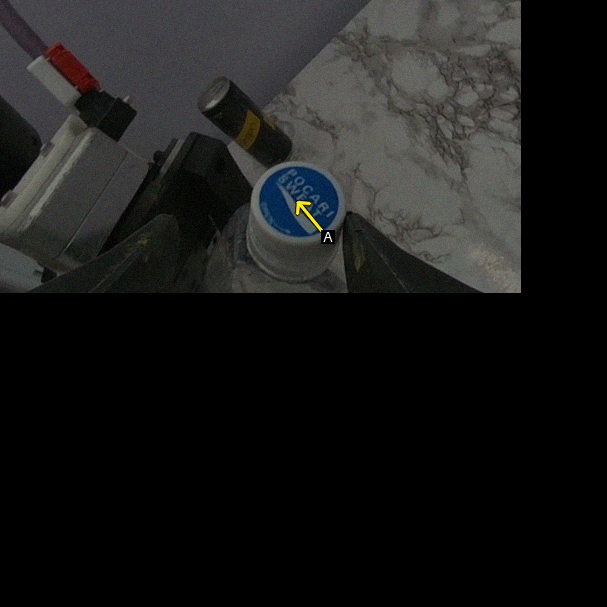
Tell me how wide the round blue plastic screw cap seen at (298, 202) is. 3 cm.
